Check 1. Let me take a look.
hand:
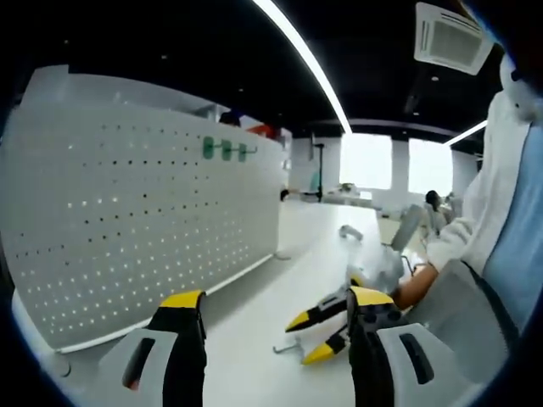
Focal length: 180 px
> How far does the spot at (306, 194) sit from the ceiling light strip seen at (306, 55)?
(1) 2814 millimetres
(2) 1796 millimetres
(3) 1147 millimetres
(2) 1796 millimetres
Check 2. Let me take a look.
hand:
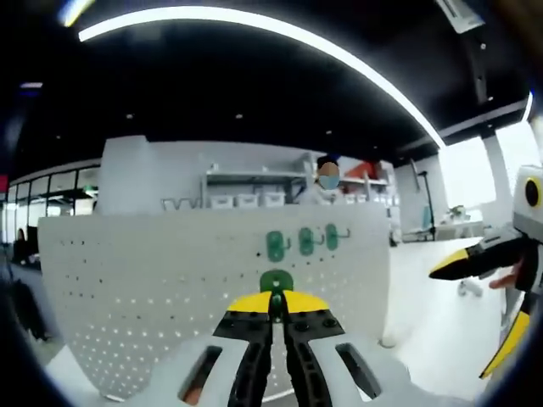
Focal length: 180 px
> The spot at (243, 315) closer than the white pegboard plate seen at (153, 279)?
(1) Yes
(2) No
(1) Yes
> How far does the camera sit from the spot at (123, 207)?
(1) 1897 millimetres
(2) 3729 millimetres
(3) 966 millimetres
(1) 1897 millimetres
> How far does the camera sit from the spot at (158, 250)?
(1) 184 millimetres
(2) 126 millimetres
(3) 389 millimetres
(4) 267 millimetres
(1) 184 millimetres
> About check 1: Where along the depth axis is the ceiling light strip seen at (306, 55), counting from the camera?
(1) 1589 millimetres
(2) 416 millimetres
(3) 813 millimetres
(1) 1589 millimetres
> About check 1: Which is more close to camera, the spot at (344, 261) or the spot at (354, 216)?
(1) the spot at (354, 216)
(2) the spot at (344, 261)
(2) the spot at (344, 261)
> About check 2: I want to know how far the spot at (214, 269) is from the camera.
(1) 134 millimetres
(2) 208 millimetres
(2) 208 millimetres
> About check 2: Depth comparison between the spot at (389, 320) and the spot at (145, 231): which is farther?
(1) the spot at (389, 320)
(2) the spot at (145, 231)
(1) the spot at (389, 320)
